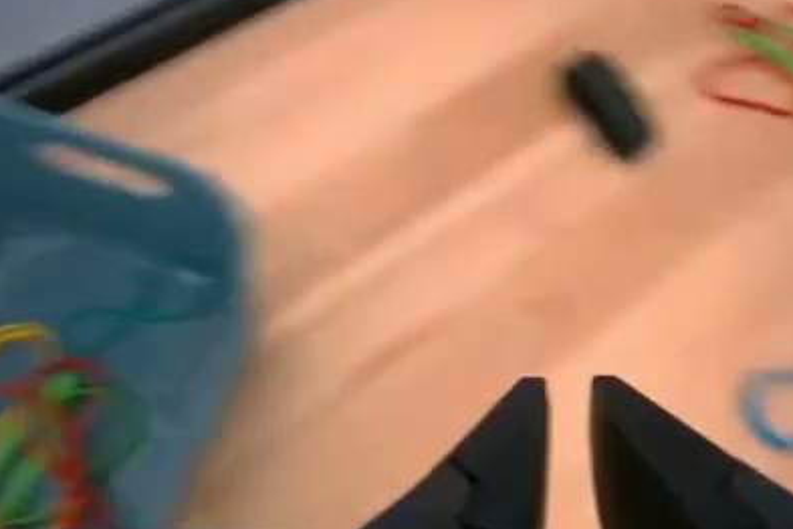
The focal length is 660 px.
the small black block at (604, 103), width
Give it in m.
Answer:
0.027 m
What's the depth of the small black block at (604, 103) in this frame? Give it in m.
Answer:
0.323 m
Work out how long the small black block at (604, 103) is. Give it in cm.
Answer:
5.8 cm
